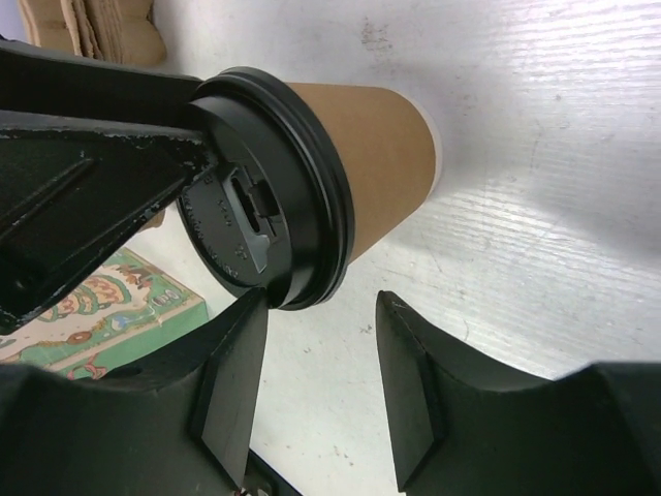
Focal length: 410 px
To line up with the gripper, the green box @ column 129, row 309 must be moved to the right in this image.
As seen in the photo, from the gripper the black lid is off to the left.
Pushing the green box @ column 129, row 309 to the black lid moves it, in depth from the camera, closer
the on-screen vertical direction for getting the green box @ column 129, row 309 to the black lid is up
